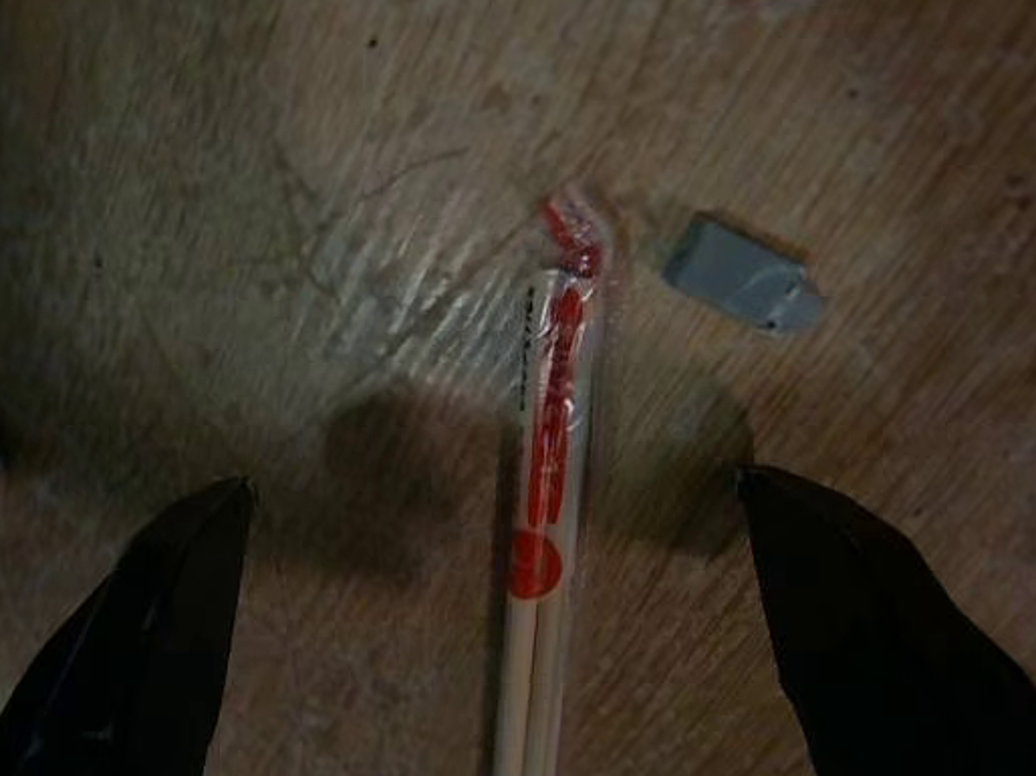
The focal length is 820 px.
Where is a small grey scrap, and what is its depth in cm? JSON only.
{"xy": [738, 273], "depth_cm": 10.2}
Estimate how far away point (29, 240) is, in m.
0.116
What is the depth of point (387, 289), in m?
0.111
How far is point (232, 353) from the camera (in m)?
0.118
